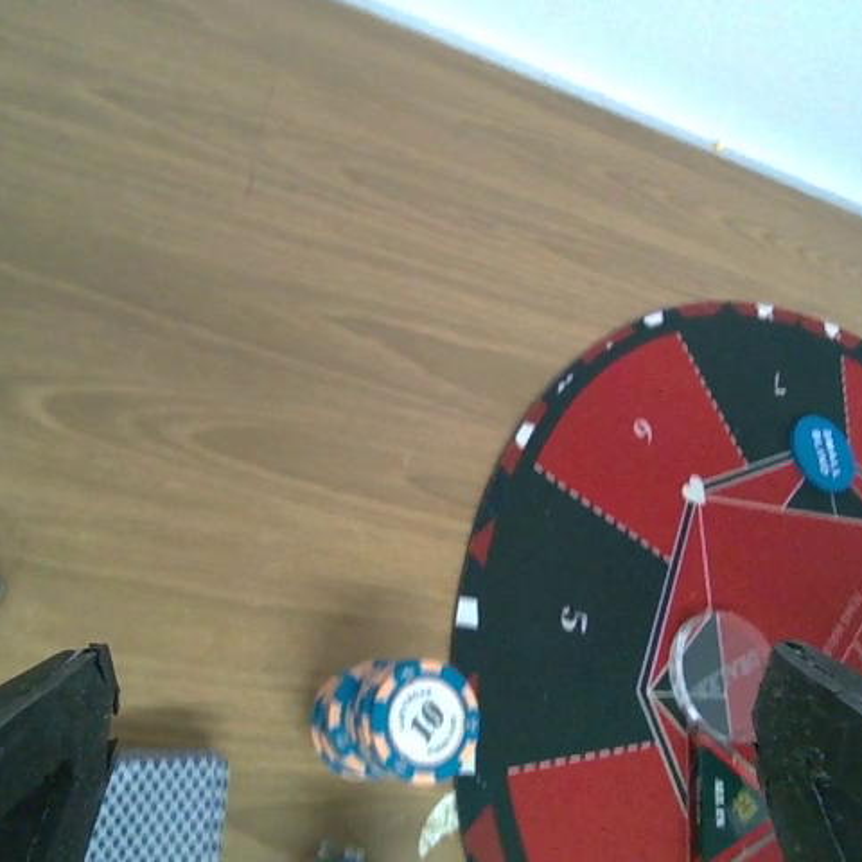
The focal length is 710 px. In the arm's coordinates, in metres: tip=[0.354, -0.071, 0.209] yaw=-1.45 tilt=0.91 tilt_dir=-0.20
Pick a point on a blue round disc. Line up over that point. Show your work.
Blue round disc: at (821, 449)
Going straight down, the gripper lands at: (234, 721)
Error right in the image ≈ 0.333 m
Error up in the image ≈ 0.154 m
Image right, in the arm's axes = (cos(yaw), sin(yaw)) = (cos(-1.45), sin(-1.45)) = (0.121, -0.993)
Image up, in the arm's axes = (-sin(yaw), cos(yaw)) = (0.993, 0.121)
Move = error right × image right + error up × image up = 0.333 × (0.121, -0.993) + 0.154 × (0.993, 0.121) = (0.193, -0.312) m
New position = tip + move = (0.354, -0.071) + (0.193, -0.312) = (0.547, -0.383) m
Distance to move = √(0.193² + (-0.312)²) = 0.367 m
Lined up before the move (within 0.02 m)? 0.367 ≥ 0.02, so no
